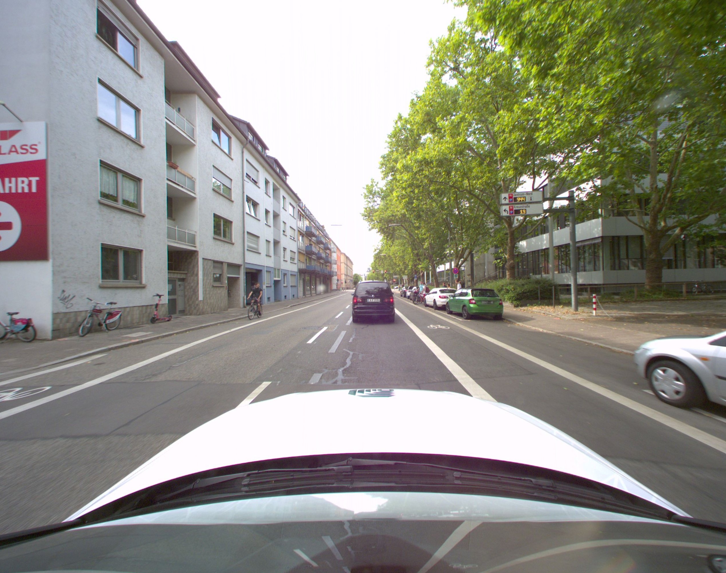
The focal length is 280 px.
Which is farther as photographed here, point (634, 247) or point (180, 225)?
point (634, 247)

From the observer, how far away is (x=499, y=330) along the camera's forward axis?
31.2 ft

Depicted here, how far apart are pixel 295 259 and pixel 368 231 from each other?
1180cm

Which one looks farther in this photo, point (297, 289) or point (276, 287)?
point (297, 289)

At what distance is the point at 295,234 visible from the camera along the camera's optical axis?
114 ft

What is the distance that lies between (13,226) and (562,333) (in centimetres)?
1714

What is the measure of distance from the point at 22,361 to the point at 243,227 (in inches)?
607

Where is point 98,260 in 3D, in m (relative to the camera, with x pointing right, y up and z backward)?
(-9.06, 0.87, -9.68)

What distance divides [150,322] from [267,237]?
14706mm

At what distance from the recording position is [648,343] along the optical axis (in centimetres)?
393

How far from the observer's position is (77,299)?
29.7 ft

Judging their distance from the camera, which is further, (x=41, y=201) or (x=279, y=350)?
(x=41, y=201)

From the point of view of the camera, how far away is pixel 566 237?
2937cm

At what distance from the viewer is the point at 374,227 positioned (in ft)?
121

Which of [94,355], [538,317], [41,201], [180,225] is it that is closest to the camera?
[94,355]

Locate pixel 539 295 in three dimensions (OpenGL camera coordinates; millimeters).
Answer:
(9975, -517, -15607)

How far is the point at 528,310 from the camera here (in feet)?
46.6

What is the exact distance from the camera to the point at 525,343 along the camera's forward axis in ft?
24.1

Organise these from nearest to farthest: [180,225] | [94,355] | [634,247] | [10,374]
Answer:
[10,374]
[94,355]
[180,225]
[634,247]

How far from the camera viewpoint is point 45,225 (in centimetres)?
831

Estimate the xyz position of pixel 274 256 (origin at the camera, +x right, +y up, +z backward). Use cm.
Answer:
(-865, 295, -2725)

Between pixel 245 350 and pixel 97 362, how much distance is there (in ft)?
10.0

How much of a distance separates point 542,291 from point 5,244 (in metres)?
21.9
